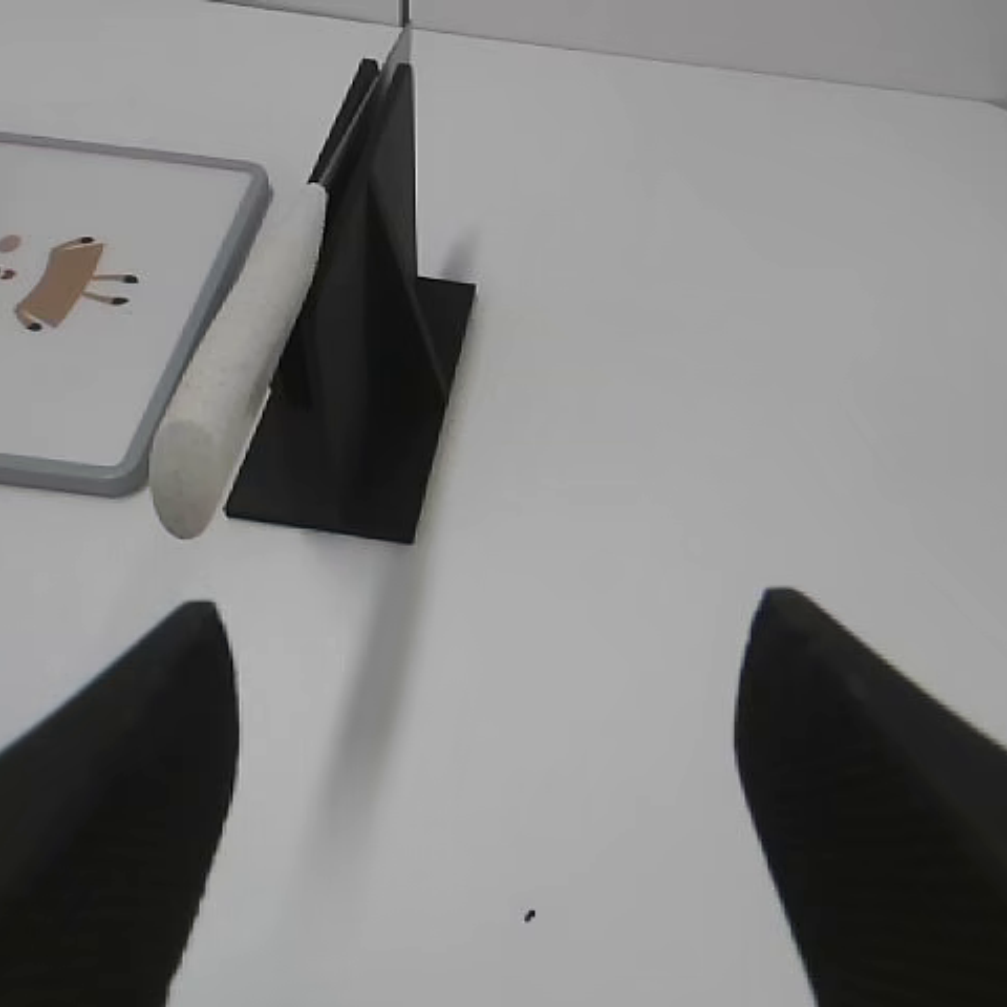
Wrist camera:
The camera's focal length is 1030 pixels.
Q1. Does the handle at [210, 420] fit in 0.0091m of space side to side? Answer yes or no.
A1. No.

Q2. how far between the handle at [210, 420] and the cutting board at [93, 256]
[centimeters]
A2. 29.5

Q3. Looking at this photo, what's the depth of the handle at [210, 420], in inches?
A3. 10.2

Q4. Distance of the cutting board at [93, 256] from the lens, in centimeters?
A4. 50.8

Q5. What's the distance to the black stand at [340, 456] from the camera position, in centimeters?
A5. 40.2

